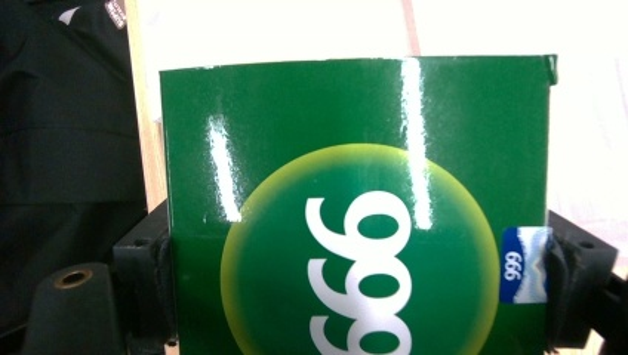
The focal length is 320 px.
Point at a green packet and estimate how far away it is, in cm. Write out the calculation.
Pixel: (359, 166)
Endpoints: (169, 205), (544, 205)
Apparent span = 544 - 169 = 375 px
Physical span ≈ 7.9 cm
Depth = focal length * physical span / apparent span = 320 * 7.9 / 375 = 6.7 cm
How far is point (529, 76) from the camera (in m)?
0.063
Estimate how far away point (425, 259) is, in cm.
6.7
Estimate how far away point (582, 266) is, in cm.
6.4
